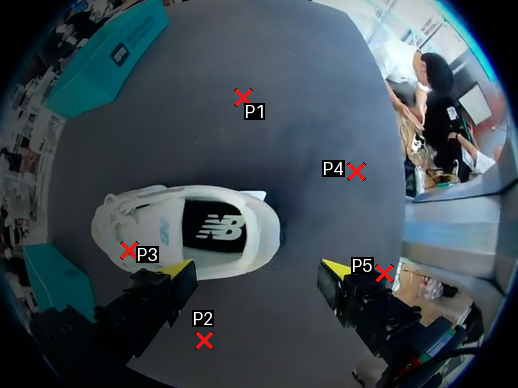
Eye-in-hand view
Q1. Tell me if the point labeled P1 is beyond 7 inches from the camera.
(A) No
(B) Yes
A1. (B)

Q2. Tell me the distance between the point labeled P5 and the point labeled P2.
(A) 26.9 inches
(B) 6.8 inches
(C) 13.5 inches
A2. (C)

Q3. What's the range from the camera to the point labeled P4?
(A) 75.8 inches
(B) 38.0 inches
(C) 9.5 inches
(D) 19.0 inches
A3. (C)

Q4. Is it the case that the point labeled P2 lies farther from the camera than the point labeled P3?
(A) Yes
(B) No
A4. (A)

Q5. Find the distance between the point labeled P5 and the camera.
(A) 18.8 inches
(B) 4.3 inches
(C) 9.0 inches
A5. (C)

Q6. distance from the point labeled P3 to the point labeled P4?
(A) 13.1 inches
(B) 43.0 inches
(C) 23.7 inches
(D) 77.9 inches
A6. (A)

